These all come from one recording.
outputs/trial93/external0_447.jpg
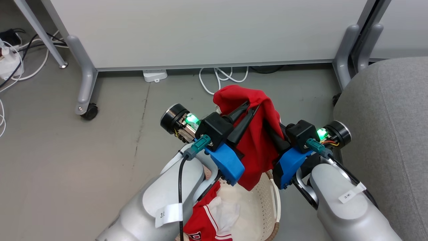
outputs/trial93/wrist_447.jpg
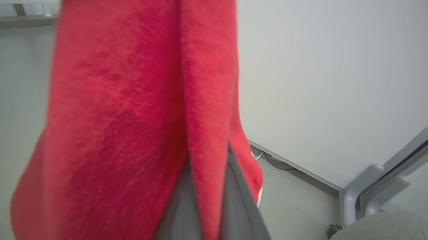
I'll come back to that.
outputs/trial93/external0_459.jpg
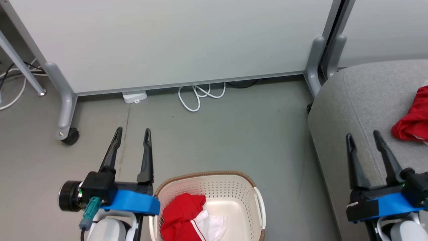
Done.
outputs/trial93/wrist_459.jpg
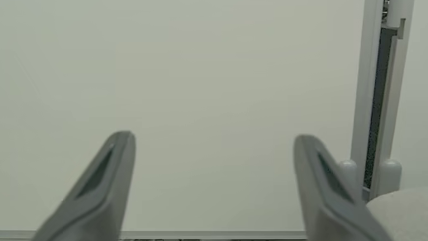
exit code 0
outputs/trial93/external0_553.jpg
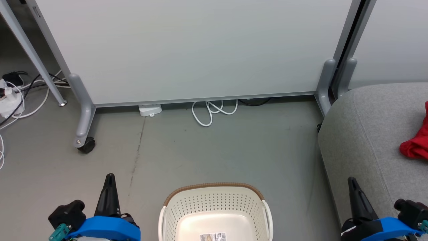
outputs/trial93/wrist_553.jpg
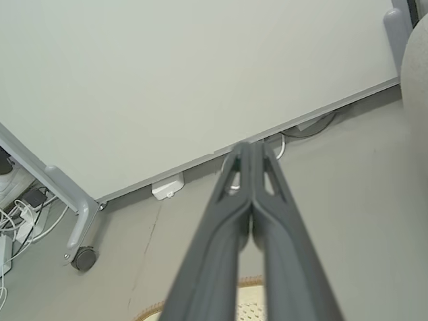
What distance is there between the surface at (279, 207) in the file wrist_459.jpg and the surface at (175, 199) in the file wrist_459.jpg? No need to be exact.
21 cm.
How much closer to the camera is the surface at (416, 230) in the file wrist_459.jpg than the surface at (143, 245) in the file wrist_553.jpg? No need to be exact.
51 cm.
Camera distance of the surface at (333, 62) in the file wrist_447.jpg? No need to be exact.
45 cm.
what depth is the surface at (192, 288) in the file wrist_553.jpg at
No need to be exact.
6 cm.
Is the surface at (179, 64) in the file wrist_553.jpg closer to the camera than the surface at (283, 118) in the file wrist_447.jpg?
No.
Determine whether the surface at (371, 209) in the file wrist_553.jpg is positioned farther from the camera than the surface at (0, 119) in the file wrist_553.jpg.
No.
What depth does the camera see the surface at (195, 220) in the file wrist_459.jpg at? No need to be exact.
83 cm.
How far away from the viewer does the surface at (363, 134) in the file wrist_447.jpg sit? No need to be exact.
49 cm.
